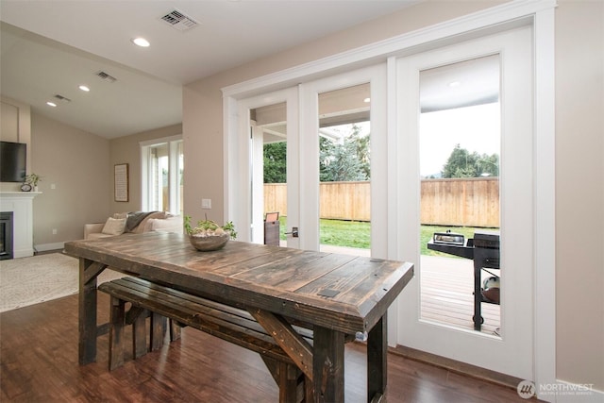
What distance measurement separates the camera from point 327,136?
2.53 metres

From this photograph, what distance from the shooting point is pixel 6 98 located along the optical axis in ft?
17.8

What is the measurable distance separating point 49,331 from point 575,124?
4253 mm

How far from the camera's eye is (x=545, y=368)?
167cm

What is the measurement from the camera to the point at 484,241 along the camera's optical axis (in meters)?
1.98

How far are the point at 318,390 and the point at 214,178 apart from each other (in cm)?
265

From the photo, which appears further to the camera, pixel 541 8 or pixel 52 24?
pixel 52 24

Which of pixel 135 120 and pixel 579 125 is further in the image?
pixel 135 120

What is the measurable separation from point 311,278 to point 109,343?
1710mm

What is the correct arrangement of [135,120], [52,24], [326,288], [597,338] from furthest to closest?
[135,120], [52,24], [597,338], [326,288]

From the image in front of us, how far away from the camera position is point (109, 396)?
5.57ft

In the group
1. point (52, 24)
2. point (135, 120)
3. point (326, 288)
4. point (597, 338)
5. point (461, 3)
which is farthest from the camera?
point (135, 120)

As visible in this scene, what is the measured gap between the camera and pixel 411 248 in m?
2.16

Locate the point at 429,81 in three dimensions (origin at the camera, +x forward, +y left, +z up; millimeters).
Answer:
(2109, -961, 900)

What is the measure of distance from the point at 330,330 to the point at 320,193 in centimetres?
168

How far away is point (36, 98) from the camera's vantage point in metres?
5.44

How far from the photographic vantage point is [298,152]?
2.66 metres

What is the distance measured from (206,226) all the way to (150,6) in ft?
5.81

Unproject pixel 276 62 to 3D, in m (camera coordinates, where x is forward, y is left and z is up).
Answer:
(2.72, 0.25, 1.34)

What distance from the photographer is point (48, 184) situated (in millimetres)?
6320

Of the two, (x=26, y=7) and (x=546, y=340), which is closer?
(x=546, y=340)

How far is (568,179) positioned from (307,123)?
1.89 m

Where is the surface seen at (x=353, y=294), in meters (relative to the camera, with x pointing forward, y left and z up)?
(0.97, -0.18, -0.32)
